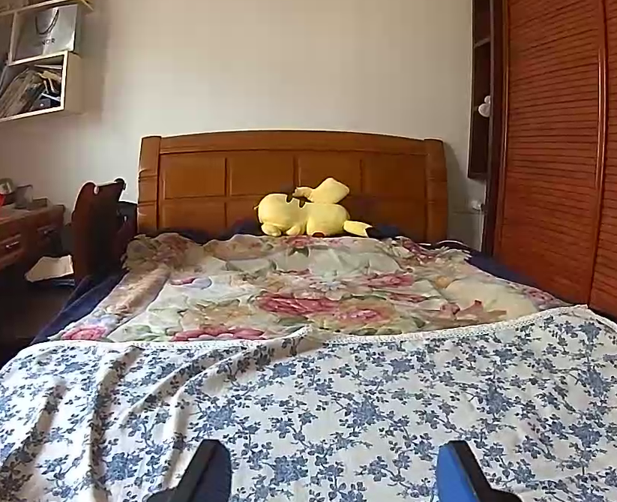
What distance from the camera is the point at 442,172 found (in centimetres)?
220.9

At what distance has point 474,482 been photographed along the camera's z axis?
9.6 cm

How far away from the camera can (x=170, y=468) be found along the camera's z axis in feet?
1.70

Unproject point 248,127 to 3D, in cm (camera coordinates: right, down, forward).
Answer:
(-28.7, -59.7, 214.5)

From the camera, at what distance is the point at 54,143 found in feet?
6.68

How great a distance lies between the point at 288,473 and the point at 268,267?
119.5 centimetres

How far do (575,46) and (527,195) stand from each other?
0.62 m

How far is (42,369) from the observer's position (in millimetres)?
767

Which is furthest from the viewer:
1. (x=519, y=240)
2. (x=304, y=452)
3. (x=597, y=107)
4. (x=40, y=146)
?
(x=40, y=146)

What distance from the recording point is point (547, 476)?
1.583 feet

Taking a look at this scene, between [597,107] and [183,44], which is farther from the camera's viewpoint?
[183,44]

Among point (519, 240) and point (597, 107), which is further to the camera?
point (519, 240)

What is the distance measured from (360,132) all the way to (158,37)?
110.6 cm

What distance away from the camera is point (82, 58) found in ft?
6.48

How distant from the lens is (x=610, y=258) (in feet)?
3.73

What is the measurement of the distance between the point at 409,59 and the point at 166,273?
61.84 inches

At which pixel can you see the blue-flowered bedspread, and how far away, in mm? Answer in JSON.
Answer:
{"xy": [341, 434], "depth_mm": 621}

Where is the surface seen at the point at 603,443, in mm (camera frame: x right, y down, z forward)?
(440, 270, 538)
